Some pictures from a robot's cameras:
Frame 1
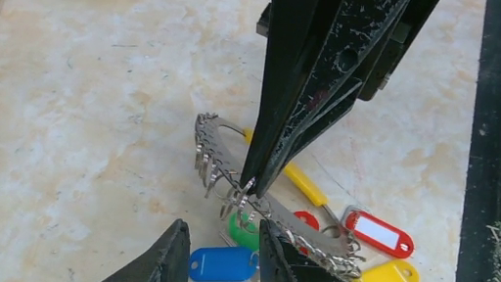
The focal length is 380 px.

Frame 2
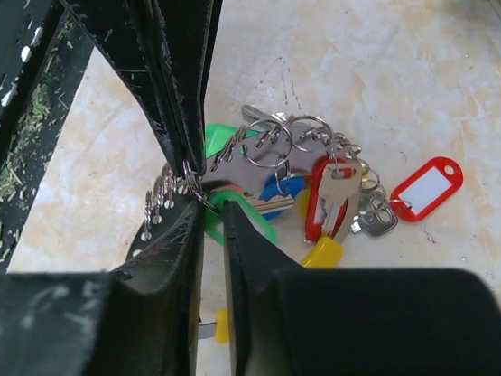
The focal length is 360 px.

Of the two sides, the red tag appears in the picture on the right.
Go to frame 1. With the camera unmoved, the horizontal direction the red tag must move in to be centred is left.
